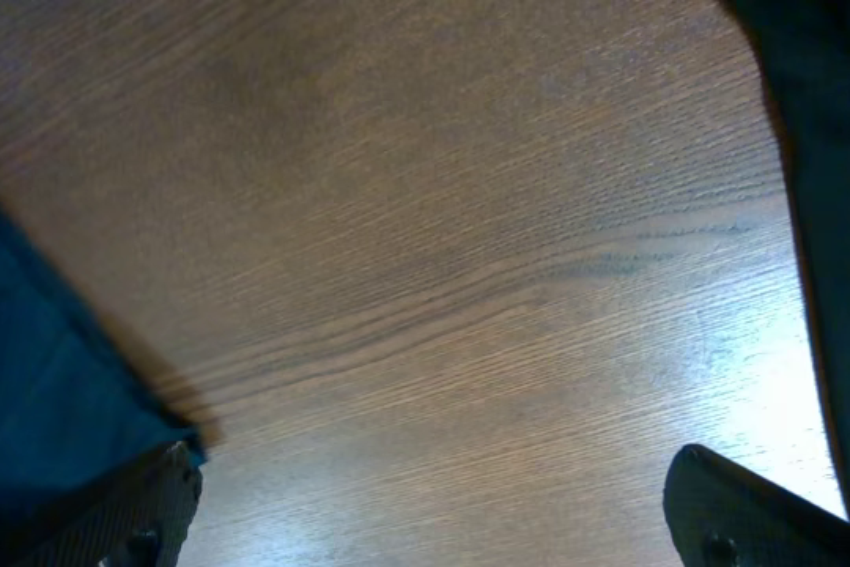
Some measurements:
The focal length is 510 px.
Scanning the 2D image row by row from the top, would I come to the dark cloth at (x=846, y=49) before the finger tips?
Yes.
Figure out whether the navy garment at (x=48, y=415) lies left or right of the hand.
Left.
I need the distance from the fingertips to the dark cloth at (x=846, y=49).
22.8 cm.
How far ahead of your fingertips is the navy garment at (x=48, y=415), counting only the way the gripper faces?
18.1 cm.
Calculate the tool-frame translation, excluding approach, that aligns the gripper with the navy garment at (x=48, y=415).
Left 24.1 cm, down 13.7 cm.
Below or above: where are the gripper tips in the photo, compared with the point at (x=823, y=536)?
Above.
